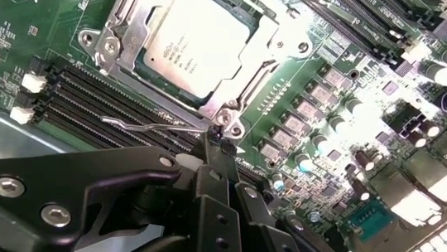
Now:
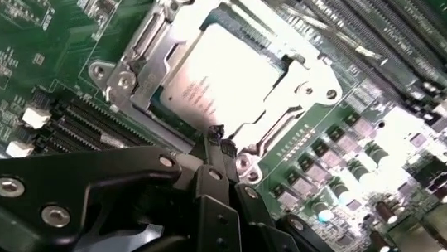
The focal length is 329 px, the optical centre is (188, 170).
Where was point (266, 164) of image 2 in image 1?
[248, 119]
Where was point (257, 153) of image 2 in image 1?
[238, 108]
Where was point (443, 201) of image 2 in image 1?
[416, 145]
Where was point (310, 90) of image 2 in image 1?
[281, 44]
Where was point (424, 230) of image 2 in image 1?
[402, 177]
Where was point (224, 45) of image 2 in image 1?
[197, 5]
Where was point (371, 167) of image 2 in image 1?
[347, 117]
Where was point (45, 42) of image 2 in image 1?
[38, 14]
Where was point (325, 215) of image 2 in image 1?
[307, 165]
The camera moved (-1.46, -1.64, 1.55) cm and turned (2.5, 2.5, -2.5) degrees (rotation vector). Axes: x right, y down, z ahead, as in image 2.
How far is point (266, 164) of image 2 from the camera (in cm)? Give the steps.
In image 1: (248, 119)
Lens distortion: small
Without the rotation = (248, 119) rotated by (-2.5, -2.5, 2.5) degrees = (235, 136)
Shift in x = 235 - 266 = -31 px
Pixels from centre = 235 - 188 = 47 px
Depth = (focal length * move right - pixels from centre * move ahead) / shift = (329 * (-1.46) - 47 * 1.55) / (-31) = (-480.34 - 72.85) / (-31) = -553.19 / (-31) = 17.8 cm
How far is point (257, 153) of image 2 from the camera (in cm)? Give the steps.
In image 1: (238, 108)
Lens distortion: small
Without the rotation = (238, 108) rotated by (-2.5, -2.5, 2.5) degrees = (225, 125)
Shift in x = 225 - 257 = -32 px
Pixels from centre = 225 - 188 = 37 px
Depth = (focal length * move right - pixels from centre * move ahead) / shift = (329 * (-1.46) - 37 * 1.55) / (-32) = (-480.34 - 57.35) / (-32) = -537.69 / (-32) = 16.8 cm
